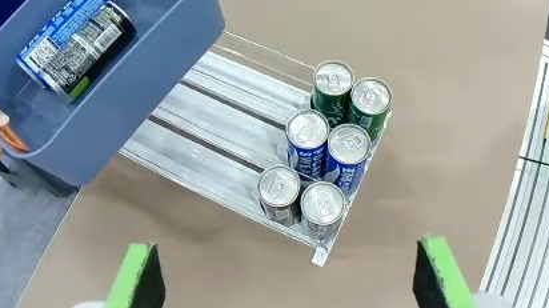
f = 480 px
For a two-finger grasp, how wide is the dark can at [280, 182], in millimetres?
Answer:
About 47 mm.
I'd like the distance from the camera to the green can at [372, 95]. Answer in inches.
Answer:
Close to 23.2 in.
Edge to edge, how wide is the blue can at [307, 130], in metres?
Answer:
The blue can at [307, 130]: about 0.044 m.
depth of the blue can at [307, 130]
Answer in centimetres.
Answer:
I'd estimate 57.1 cm.
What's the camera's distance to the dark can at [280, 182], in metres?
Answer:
Maybe 0.559 m.
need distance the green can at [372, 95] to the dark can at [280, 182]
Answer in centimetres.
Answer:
About 15.5 cm, straight-line.
